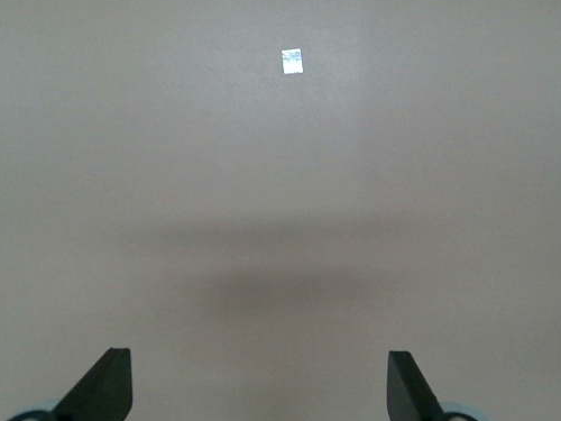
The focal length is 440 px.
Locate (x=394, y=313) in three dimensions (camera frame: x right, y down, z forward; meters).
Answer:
(0.160, 0.144, 0.611)

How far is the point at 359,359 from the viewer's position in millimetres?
624

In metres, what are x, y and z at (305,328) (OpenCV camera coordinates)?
(0.036, 0.165, 0.617)

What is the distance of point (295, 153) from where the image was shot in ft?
1.881

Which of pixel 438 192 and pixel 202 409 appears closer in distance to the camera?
pixel 438 192

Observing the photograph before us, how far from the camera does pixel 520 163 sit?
0.569m

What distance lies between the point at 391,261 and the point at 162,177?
1.082 feet

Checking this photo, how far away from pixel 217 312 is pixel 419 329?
28.5 cm

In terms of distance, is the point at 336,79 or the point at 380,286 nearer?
the point at 336,79

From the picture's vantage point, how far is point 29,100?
0.568 m

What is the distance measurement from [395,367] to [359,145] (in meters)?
0.455

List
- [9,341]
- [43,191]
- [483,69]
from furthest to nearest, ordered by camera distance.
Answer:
[9,341], [43,191], [483,69]

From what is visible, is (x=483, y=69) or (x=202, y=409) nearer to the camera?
(x=483, y=69)

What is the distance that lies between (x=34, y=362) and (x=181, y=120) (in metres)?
0.408

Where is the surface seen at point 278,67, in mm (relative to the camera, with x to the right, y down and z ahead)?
(-2, -184, 554)

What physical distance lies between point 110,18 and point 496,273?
61.6 centimetres

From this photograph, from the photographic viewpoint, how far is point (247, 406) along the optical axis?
2.103ft

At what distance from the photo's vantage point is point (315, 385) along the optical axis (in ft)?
2.075

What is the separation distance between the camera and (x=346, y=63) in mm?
551

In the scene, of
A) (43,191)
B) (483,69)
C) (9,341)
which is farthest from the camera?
(9,341)

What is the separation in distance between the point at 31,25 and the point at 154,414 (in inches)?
22.08

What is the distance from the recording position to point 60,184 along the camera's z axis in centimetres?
58.7

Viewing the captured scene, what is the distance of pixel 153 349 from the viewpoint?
24.71 inches
